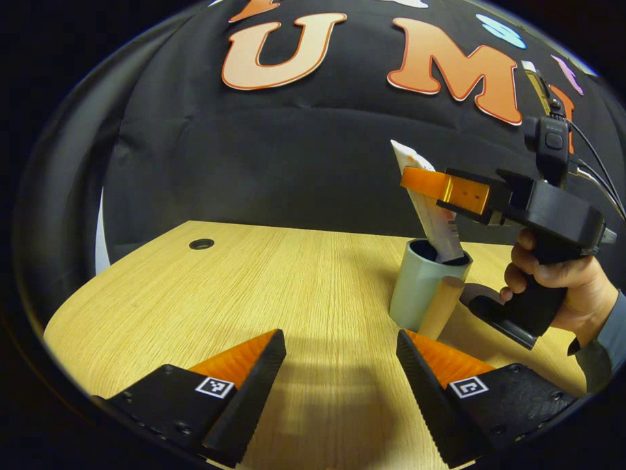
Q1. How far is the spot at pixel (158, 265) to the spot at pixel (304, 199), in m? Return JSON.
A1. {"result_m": 0.365}

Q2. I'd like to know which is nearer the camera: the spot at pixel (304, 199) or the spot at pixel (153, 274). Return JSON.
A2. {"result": "spot at pixel (153, 274)"}

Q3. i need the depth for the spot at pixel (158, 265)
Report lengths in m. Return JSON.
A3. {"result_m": 0.345}

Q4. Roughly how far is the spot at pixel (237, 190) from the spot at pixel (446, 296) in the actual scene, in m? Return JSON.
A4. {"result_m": 0.515}

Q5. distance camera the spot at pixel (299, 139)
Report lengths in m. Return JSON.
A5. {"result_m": 0.446}

